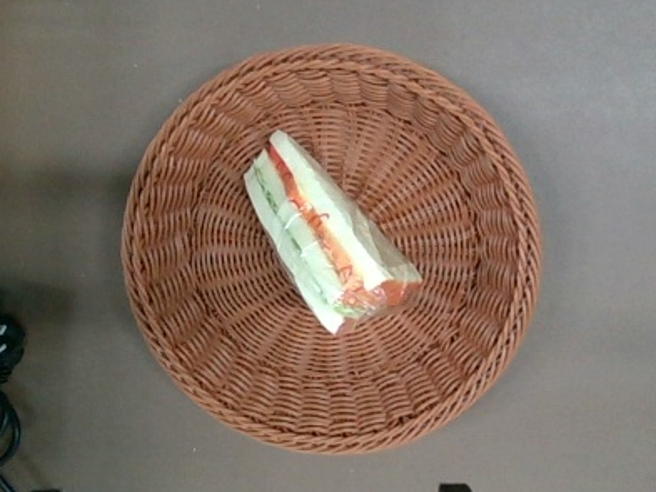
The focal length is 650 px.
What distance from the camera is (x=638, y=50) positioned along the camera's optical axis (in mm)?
456

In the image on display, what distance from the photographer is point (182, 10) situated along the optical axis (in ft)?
1.57

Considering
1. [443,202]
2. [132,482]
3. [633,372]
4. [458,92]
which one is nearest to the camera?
[458,92]

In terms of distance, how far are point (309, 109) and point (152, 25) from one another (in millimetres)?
134

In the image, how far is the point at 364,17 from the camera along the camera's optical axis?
1.534 ft

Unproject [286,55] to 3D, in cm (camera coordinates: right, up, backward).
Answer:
(-2.7, 12.5, -42.3)

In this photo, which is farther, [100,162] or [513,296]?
[100,162]

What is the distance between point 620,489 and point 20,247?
52.7cm

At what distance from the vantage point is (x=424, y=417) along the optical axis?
1.533 ft

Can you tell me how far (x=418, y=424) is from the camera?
469mm

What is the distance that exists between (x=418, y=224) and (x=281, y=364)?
0.15 meters

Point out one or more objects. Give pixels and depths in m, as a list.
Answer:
- basket [194, 332]: 0.495 m

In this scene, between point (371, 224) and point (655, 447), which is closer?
point (371, 224)

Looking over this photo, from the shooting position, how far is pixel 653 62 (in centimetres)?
45.7

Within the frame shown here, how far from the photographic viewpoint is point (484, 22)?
0.46 m

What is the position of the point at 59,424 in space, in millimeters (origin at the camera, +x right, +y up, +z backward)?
(-229, -152, -557)

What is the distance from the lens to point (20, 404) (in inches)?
21.90

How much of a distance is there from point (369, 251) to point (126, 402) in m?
0.28
